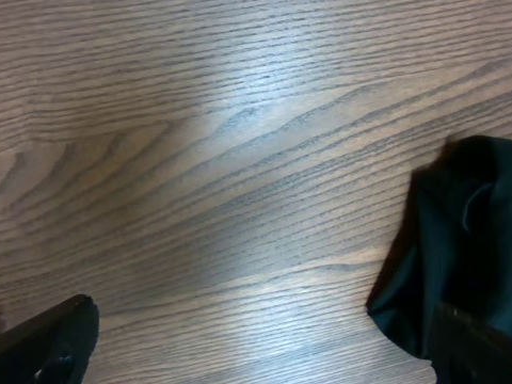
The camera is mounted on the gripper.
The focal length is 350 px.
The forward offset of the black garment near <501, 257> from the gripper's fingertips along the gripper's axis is 115 mm.
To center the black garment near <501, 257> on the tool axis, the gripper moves 158 mm to the right and 66 mm down.
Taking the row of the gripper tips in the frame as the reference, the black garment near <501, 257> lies above it.
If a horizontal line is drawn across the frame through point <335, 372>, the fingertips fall above it.
